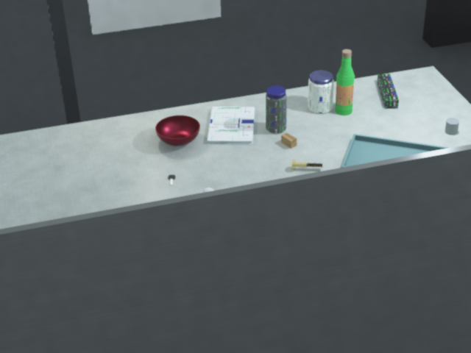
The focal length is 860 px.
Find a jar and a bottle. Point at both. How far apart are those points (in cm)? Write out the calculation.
Jar: pixel (276, 109), depth: about 280.0 cm
Bottle: pixel (344, 86), depth: about 287.6 cm
Offset across the image: about 24.9 cm
Depth offset = 287.6 - 280.0 = 7.6 cm
Distance = sqrt(offset across the image^2 + depth offset^2) = sqrt(24.9^2 + 7.6^2) = 26.0 cm
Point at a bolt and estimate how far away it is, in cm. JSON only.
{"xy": [305, 165], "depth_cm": 267.3}
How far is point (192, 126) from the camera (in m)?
2.862
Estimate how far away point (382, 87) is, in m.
3.025
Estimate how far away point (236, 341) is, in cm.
234.2
